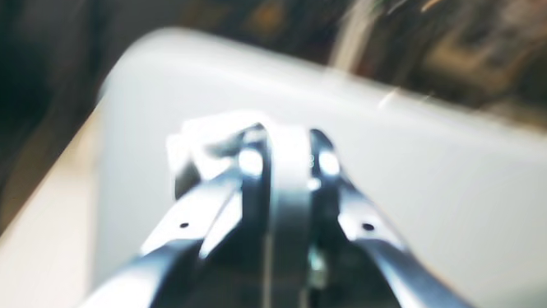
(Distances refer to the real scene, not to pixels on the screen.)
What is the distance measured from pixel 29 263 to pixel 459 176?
81.0cm

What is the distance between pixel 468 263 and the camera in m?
0.590

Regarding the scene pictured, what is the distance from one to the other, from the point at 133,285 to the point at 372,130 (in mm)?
502

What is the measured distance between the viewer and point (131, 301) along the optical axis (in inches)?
2.47

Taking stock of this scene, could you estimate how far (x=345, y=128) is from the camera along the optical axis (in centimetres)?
54.7

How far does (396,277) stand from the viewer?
0.220 feet

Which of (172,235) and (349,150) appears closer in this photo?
(172,235)

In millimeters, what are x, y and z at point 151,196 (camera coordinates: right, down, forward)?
(-160, 57, 588)

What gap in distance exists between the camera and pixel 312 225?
0.311ft

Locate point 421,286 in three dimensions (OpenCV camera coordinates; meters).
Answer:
(0.022, 0.020, 0.066)

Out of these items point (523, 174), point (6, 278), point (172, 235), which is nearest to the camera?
point (172, 235)

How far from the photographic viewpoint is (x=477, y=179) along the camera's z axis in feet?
1.815

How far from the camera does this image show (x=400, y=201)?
0.569 metres

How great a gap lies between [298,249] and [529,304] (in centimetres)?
65.0

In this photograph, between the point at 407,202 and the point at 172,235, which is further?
the point at 407,202

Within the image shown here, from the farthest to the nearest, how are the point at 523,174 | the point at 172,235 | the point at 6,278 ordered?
the point at 6,278 → the point at 523,174 → the point at 172,235

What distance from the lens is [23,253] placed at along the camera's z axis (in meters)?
0.902

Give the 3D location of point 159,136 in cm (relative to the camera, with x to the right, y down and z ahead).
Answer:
(-14.0, -2.1, 56.0)

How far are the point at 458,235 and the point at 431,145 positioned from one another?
13.2cm

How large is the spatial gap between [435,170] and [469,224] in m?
0.090

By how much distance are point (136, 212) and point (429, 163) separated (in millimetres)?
387

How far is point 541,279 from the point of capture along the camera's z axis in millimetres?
592
